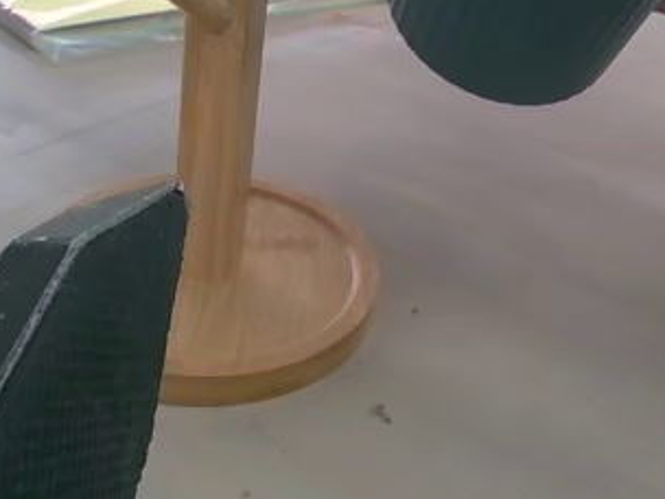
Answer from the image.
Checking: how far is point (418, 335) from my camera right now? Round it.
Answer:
About 12 inches.
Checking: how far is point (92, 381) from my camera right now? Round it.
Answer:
About 3 inches.
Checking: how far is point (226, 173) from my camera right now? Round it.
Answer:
About 11 inches.
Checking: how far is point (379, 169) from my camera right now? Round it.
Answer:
About 16 inches.
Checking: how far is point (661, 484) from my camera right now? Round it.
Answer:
About 10 inches.
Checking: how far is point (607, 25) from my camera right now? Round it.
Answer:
About 9 inches.
